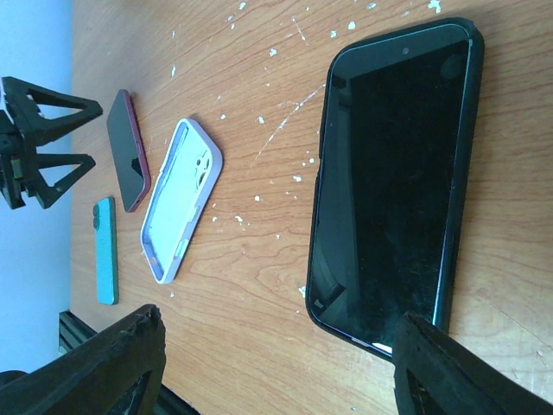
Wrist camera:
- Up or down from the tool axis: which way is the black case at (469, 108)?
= up
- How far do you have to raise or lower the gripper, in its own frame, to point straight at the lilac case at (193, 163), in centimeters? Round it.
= down: 3
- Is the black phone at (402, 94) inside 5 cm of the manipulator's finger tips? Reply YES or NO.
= NO
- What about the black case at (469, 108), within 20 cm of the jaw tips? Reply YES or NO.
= YES
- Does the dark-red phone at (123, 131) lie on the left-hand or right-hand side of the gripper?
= left
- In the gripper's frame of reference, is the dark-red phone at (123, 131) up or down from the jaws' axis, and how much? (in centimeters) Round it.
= down: 4
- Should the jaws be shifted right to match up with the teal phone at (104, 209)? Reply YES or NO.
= NO
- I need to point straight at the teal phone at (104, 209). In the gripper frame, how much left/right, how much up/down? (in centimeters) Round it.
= left: 24, down: 15
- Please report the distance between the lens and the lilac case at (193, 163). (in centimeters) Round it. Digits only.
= 30
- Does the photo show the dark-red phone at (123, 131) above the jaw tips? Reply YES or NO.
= YES
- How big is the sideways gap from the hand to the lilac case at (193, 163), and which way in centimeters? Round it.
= left: 8
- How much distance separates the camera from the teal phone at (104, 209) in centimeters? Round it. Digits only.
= 47
